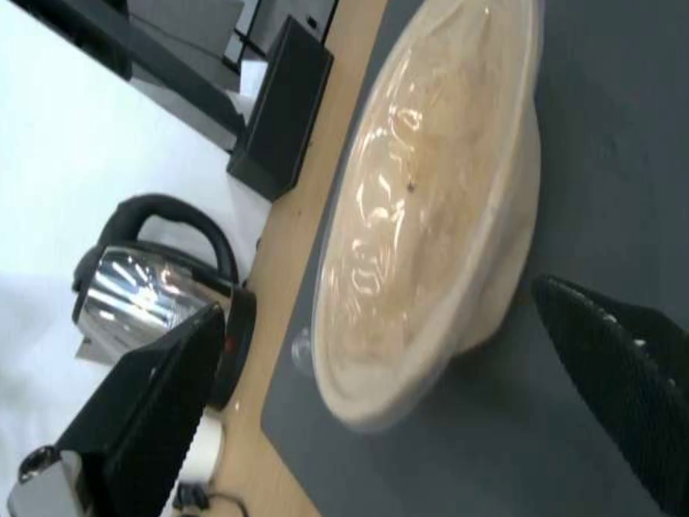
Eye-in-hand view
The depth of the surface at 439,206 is 231mm.
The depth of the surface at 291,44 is 631mm.
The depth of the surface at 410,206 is 237mm.
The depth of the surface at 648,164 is 151mm.
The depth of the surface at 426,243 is 225mm.
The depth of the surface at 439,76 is 232mm.
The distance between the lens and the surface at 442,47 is 229mm.
